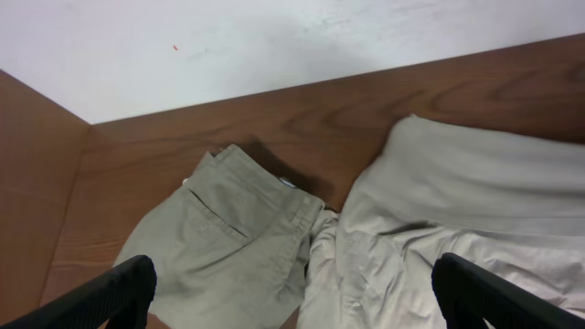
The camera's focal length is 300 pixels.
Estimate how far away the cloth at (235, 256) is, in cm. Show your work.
True span ≈ 25.9 cm
Edge pixels: (157, 207), (302, 299)
Apparent span = √((302 − 157)² + (299 − 207)²) = 172 px
Depth = focal length × true span ÷ apparent span = 300 × 25.9 ÷ 172 = 45.2 cm
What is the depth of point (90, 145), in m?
0.738
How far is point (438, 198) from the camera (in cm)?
50.0
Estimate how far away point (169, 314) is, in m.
0.393
